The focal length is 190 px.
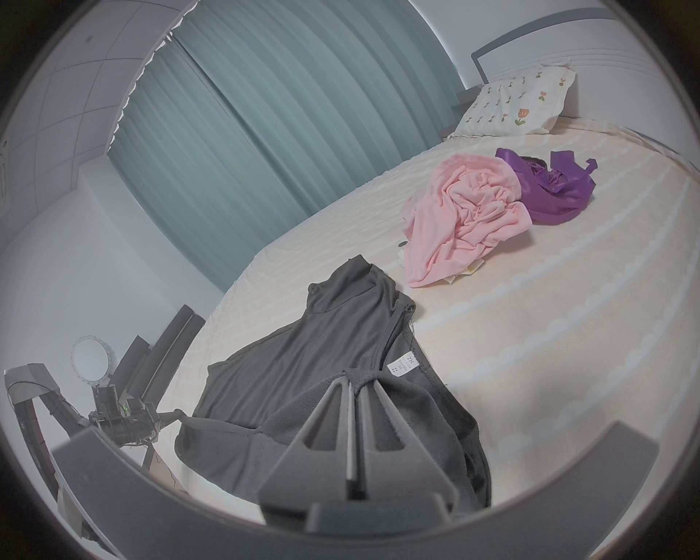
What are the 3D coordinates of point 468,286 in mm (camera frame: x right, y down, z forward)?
(160, 6, 227)

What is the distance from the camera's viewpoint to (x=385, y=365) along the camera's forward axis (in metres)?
0.212

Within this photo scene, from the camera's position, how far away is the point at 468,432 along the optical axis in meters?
0.115

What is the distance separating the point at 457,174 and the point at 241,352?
588 mm

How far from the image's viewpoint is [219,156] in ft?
4.153

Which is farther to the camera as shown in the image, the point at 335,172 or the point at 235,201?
the point at 235,201

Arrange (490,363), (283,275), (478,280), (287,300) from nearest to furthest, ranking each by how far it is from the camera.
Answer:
(490,363), (478,280), (287,300), (283,275)

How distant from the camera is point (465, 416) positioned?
0.127 meters

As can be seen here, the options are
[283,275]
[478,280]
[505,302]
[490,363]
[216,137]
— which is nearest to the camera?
[490,363]

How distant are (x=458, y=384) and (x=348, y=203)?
0.936m

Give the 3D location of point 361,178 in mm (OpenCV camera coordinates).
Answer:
(97, -814, 1384)

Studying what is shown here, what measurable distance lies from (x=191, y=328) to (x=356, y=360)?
8.066ft

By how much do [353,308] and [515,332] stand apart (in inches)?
9.05

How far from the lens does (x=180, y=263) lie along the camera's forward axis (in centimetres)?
187.4

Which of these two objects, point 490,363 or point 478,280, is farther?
point 478,280

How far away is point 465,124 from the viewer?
2.356 ft

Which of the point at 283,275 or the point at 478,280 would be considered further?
the point at 283,275

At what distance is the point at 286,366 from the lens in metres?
0.296

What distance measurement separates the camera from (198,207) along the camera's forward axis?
1565mm

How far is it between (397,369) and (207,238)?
2380 mm

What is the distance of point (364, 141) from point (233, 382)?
1572mm

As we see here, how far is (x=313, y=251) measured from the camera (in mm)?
672

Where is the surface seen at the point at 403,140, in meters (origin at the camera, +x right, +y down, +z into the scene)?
(0.407, -1.048, 1.182)
